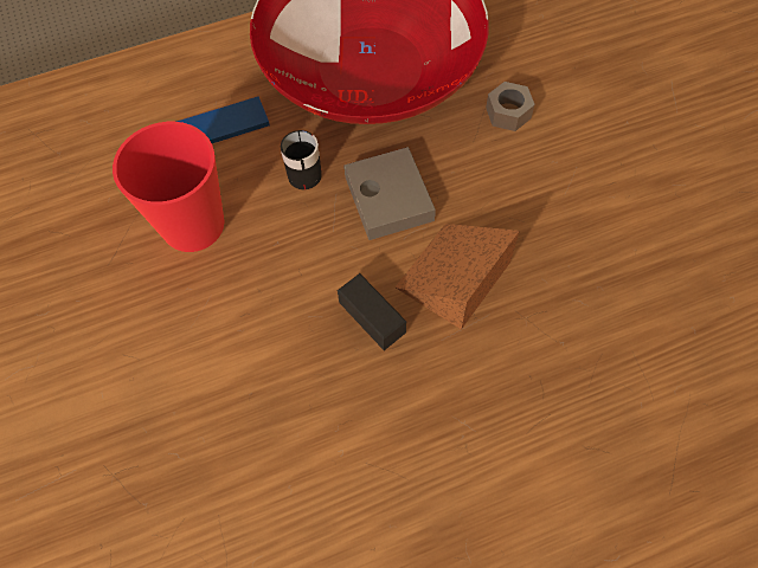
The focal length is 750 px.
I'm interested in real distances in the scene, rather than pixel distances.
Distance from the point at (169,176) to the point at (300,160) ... 114 mm
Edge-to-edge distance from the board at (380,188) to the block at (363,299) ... 46 mm
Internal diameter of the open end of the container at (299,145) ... 30 mm
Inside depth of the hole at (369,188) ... 8 mm
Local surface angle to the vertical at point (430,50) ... 60°
